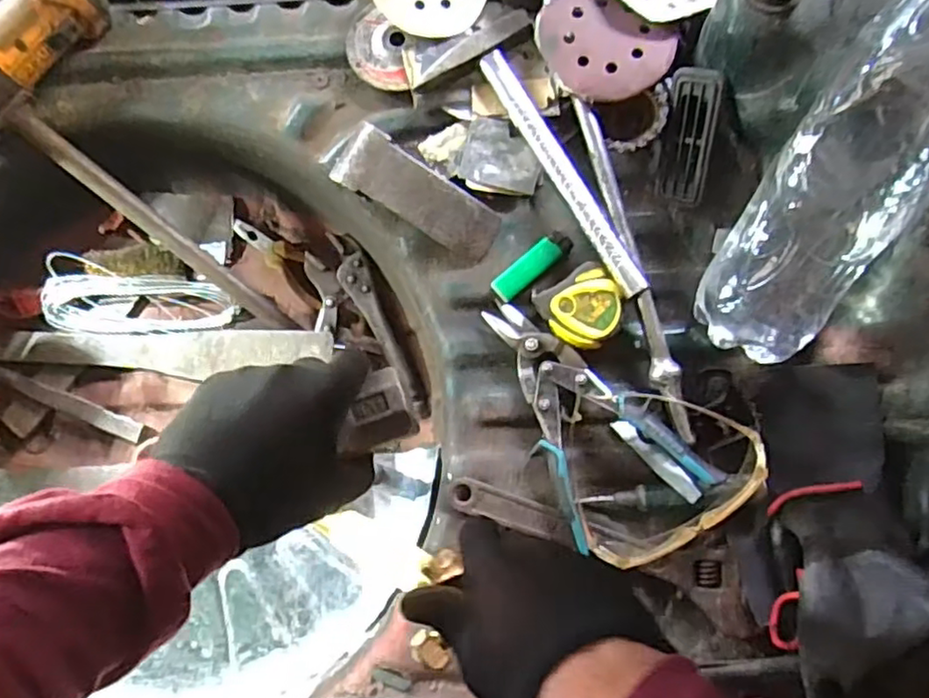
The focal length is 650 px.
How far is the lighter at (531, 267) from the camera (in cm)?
59.2
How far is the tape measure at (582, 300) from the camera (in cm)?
56.6
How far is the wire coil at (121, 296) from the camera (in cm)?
74.8
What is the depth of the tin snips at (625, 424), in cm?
55.4
